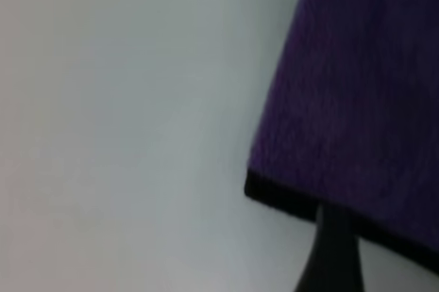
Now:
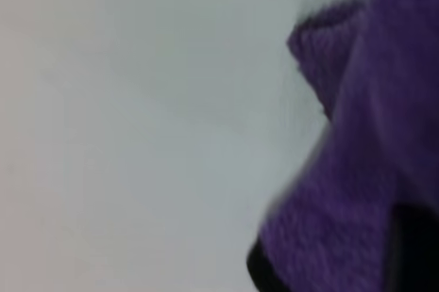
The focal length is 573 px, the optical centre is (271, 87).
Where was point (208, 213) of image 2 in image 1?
[47, 71]
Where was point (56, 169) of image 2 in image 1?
out of view
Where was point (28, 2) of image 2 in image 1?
out of view
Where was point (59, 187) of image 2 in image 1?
out of view
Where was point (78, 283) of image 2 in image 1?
out of view
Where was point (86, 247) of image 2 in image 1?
out of view
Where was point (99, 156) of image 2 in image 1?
out of view
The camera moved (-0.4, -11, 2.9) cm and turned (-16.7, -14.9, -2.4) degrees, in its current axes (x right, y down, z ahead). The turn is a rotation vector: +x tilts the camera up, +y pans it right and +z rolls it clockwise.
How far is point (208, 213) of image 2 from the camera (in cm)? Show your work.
In image 1: (47, 71)
Lens distortion: small
Corrected for the turn = (47, 71) rotated by (16.7, 14.9, 2.4) degrees = (204, -103)
Shift in y = -103 - 213 = -316 px
Pixels from centre = -103 - 87 = -190 px
Depth = (focal length * move down - pixels from centre * move ahead) / shift = (573 * (-11) - (-190) * 2.9) / (-316) = (-6303 - (-551)) / (-316) = -5752 / (-316) = 18.2 cm
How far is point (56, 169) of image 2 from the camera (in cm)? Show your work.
In image 1: out of view, so can't triangulate
Depth by eye ≈ 18.8 cm
